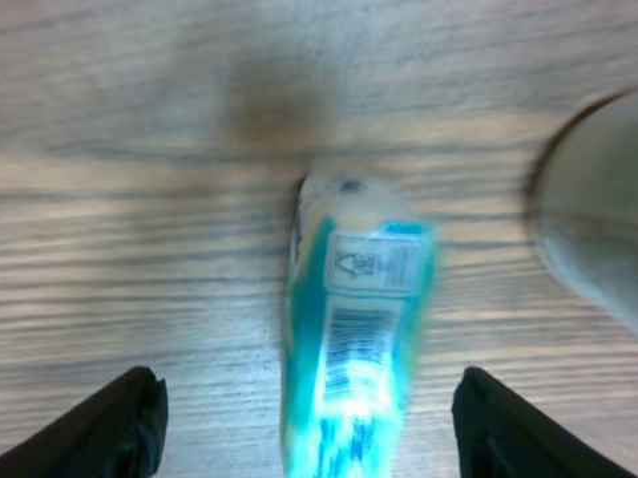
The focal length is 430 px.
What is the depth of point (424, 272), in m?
0.089
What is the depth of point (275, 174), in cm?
13.5
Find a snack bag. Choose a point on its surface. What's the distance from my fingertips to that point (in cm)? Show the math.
Where the fingertips would meet: at (290, 392), depth ≈ 9.5 cm
Snack bag: at (363, 244), depth ≈ 8.6 cm
Ahead = object depth − fingertip depth = 8.6 − 9.5 = -0.9 cm
Right of the fingertips ≈ 1.5 cm
Down from the fingertips ≈ -3.3 cm
Total distance = √(ahead² + right² + down²) = √((-0.9)² + 1.5² + (-3.3)²) = 3.7 cm
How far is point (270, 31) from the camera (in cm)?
12.2
